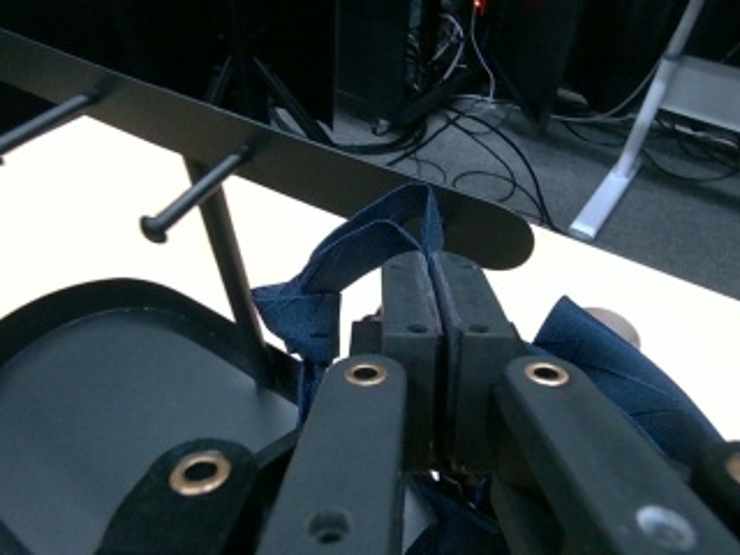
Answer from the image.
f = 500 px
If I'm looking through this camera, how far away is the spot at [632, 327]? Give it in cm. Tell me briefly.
Depth: 33.7 cm.
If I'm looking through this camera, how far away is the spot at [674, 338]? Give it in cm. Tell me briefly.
Depth: 33.0 cm.
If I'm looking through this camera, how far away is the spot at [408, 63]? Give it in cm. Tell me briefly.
Depth: 150.5 cm.
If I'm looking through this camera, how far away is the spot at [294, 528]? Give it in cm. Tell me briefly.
Depth: 4.7 cm.
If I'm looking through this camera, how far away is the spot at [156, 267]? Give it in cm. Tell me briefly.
Depth: 38.4 cm.
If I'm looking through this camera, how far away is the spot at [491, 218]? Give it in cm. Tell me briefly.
Depth: 13.0 cm.
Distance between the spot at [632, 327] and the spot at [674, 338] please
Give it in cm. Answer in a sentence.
My estimate is 2.7 cm.
